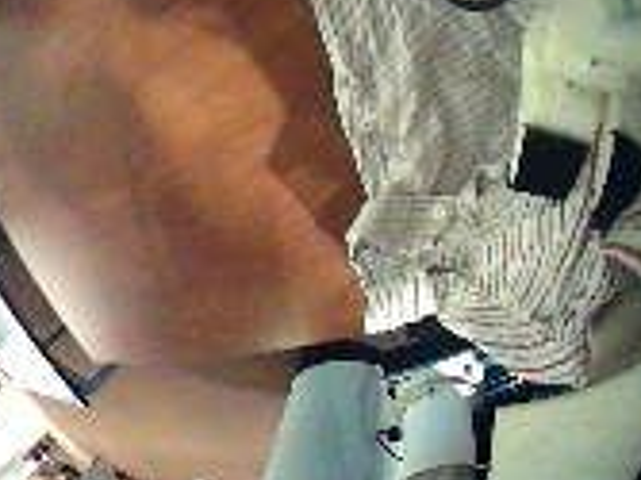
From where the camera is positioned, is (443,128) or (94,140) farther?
(94,140)

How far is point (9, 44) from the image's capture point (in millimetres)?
152

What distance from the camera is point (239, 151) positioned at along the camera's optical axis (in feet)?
0.723

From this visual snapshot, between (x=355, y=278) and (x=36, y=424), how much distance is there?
7.900 m

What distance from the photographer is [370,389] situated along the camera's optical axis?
3.609 feet

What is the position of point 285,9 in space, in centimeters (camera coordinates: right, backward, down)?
(-1.1, -17.0, -16.2)

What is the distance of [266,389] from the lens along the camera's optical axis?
5.151 feet

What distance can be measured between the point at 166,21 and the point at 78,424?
5.253 metres

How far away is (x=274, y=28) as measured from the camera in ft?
0.579

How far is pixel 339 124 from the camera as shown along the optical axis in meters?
0.208

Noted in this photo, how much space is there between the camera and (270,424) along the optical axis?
176.4 cm

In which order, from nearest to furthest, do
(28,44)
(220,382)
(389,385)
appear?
(28,44), (389,385), (220,382)

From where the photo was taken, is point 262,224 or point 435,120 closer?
point 435,120

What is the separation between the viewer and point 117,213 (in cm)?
25.4

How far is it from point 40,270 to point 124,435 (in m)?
3.631

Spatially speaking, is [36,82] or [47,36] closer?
[47,36]

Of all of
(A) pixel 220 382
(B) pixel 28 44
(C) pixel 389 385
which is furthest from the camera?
(A) pixel 220 382

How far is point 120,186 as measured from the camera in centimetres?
23.9

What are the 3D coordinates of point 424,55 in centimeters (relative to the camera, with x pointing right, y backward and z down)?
(7.0, -15.7, -10.4)

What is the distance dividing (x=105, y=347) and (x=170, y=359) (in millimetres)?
143

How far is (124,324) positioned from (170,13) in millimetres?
395

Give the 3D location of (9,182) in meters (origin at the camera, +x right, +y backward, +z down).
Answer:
(-0.439, -0.244, -0.075)
